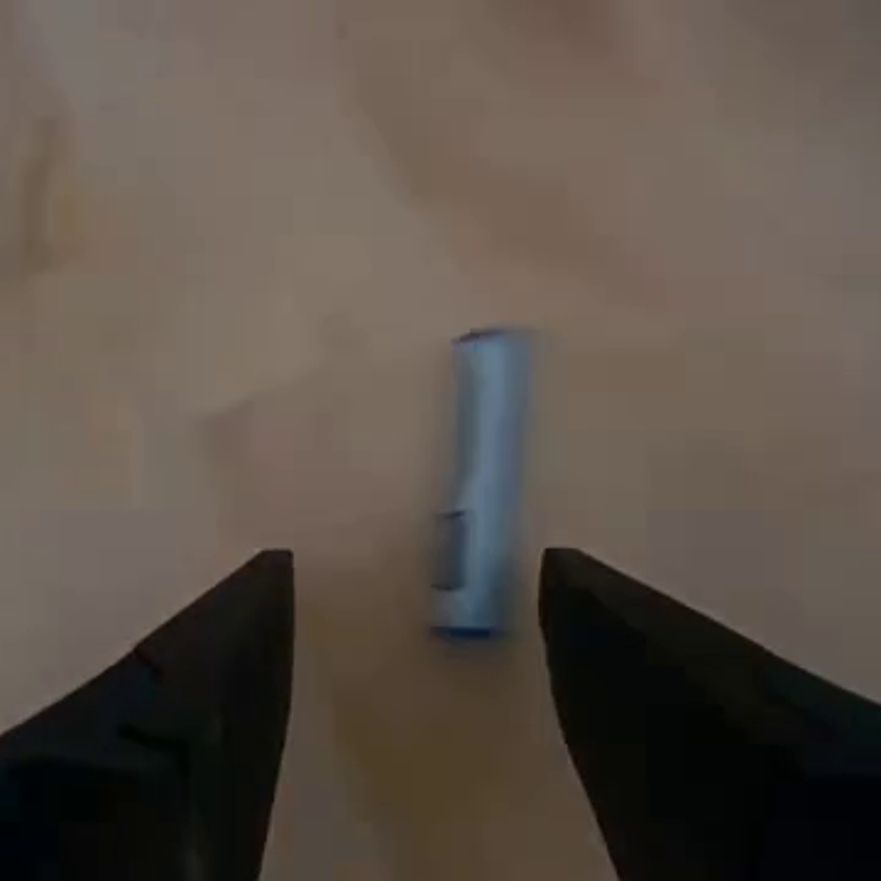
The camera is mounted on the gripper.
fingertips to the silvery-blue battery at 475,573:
0.4 inches
